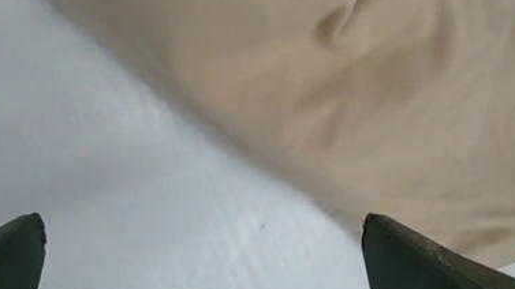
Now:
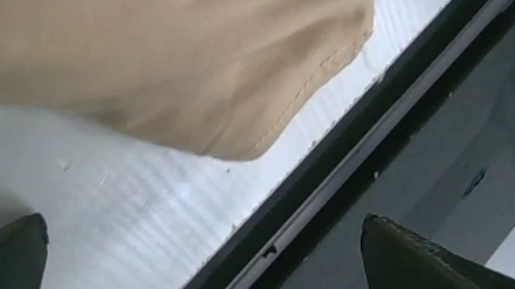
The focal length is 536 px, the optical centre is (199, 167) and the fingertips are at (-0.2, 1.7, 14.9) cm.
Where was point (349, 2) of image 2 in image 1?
out of view
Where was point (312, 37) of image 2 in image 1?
[497, 235]
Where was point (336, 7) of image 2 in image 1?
out of view
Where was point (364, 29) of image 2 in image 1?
out of view
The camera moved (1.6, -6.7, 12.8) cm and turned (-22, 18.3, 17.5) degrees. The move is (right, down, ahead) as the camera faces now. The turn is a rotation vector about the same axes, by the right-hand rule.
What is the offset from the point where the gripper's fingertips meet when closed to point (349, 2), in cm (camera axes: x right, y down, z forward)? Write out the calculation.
Match in image 1: out of view, so can't triangulate
Depth ≈ 15.5 cm
Right of the camera = (x − centre x) × depth / focal length = (349 − 199) × 15.5 / 536 = 4.3 cm
Down from the camera = (y − centre y) × depth / focal length = (2 − 167) × 15.5 / 536 = -4.8 cm
From the fingertips = (right, down, depth) − fingertips = (4.3, -4.8, 15.5) − (-0.2, 1.7, 14.9) = (4.5, -6.5, 0.6) cm
Would closing now pinch that exact spot? no
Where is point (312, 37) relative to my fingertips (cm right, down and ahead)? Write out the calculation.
Match in image 1: (497, 235)
Lens distortion: small
Without the rotation = (497, 235) rotated by (22, -18.3, -17.5) degrees = (286, -32)
Disparity in y = -32 − 37 = -69 px
Pixels from centre = -32 − 167 = -199 px
Depth = (focal length × move down − pixels from centre × move ahead) / disparity = (536 × (-6.7) − (-199) × 12.8) / (-69) = (-3591.2 − (-2547.2)) / (-69) = -1044 / (-69) = 15.1 cm
Right of the camera = (x − centre x) × depth / focal length = (312 − 199) × 15.1 / 536 = 3.2 cm
Down from the camera = (y − centre y) × depth / focal length = (37 − 167) × 15.1 / 536 = -3.7 cm
From the fingertips = (right, down, depth) − fingertips = (3.2, -3.7, 15.1) − (-0.2, 1.7, 14.9) = (3.4, -5.4, 0.2) cm
Would closing now pinch that exact spot? no
